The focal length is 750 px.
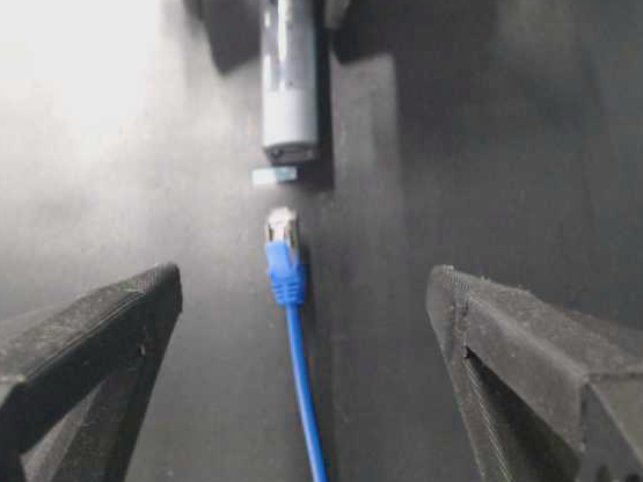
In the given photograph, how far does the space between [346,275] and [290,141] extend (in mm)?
56

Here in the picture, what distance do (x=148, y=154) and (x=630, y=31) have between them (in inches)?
8.11

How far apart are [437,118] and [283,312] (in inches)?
3.98

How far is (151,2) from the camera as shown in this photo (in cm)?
33.3

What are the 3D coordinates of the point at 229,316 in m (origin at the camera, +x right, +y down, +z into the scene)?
(-0.035, 0.029, 0.288)

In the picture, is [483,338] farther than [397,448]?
No

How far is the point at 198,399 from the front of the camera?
0.279m

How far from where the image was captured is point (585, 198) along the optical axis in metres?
0.295

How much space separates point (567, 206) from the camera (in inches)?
11.60

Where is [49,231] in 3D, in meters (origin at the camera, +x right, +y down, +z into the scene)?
(-0.110, -0.004, 0.303)

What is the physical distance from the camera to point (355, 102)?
31.3 cm

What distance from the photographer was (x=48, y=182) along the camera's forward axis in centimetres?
31.0

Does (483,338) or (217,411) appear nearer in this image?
(483,338)

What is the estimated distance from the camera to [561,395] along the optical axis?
0.322 feet

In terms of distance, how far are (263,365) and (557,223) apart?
4.93 inches

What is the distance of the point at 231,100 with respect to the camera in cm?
31.7

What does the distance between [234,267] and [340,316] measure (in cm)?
4.6

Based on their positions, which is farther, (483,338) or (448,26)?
(448,26)

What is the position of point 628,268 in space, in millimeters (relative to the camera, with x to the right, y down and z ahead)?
(115, 10, 286)

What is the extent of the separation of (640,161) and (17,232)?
0.250 meters

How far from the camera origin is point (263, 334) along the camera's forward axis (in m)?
0.285
